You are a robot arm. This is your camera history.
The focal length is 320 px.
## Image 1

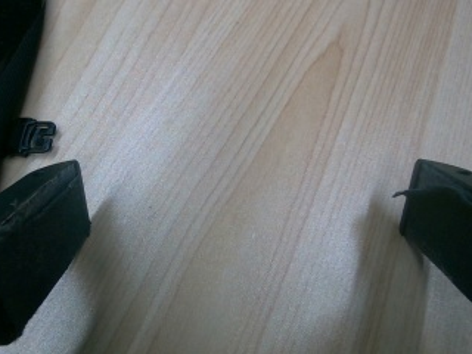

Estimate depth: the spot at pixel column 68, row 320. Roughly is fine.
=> ~8 centimeters
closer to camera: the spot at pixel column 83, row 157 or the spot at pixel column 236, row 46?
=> the spot at pixel column 83, row 157
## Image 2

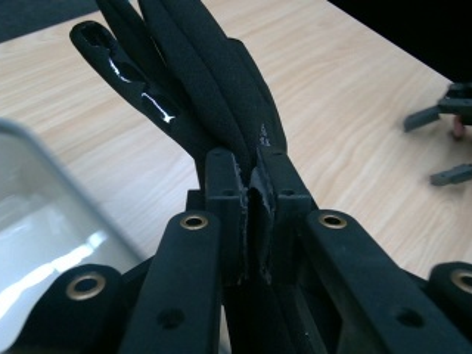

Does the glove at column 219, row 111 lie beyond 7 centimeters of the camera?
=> yes
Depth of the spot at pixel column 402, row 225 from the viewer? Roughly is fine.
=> ~34 centimeters
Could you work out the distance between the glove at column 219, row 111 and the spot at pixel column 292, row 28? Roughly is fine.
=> ~44 centimeters
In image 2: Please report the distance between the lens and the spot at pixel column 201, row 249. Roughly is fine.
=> ~7 centimeters
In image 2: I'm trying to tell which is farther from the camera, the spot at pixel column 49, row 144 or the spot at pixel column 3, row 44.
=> the spot at pixel column 3, row 44
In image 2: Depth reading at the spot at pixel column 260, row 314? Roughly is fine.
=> ~10 centimeters
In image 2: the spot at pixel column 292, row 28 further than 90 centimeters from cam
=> no
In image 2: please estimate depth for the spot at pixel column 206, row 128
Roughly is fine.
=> ~12 centimeters
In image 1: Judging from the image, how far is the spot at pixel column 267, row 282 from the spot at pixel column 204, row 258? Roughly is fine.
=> ~2 centimeters
